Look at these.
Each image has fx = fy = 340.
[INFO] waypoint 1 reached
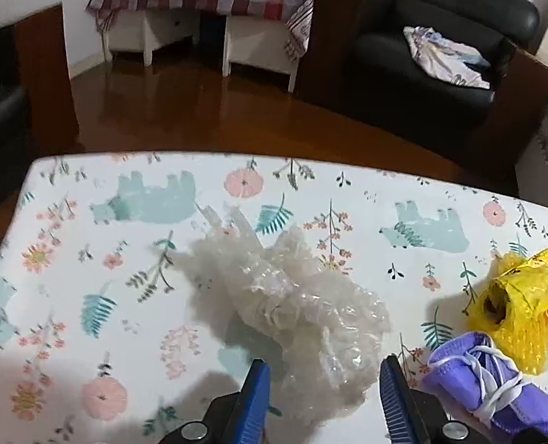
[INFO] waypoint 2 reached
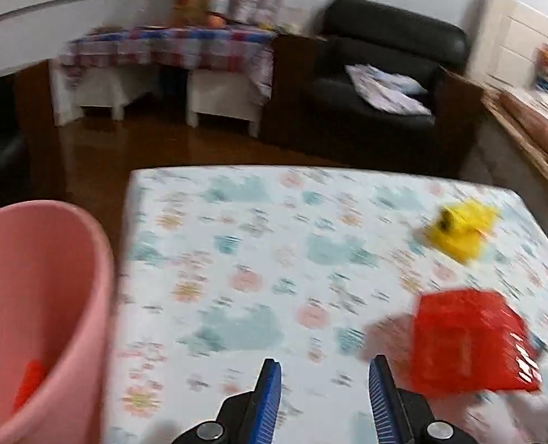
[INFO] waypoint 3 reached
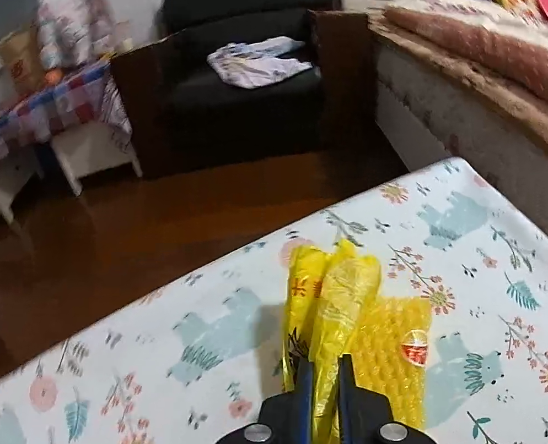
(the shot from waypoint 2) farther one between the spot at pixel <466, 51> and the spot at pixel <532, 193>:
the spot at pixel <466, 51>
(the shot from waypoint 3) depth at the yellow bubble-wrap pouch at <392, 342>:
13.2 centimetres
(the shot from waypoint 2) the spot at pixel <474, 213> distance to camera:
30.8 centimetres
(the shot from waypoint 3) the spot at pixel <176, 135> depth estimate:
122.0 centimetres
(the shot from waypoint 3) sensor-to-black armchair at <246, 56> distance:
115.7 centimetres
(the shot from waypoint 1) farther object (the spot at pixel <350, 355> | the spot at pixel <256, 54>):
the spot at pixel <256, 54>
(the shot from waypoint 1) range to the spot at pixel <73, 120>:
104.2 centimetres
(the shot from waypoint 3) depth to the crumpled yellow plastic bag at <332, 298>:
13.0 centimetres
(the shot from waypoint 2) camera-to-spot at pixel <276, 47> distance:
131.7 centimetres
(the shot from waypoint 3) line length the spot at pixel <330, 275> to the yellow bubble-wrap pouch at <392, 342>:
4.0 centimetres
